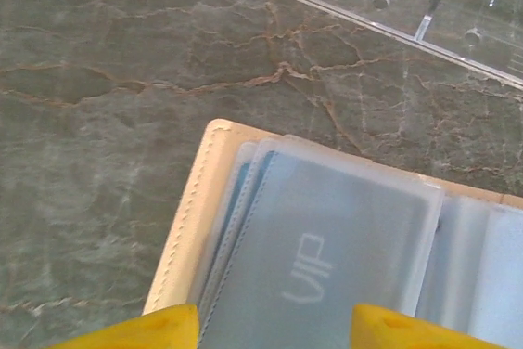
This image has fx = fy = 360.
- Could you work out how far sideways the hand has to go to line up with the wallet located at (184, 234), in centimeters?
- My estimate is 3.0 cm left.
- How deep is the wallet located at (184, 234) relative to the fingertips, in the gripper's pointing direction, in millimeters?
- The wallet located at (184, 234): 33 mm.
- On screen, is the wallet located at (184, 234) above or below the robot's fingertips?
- In the photo, the wallet located at (184, 234) is above the robot's fingertips.
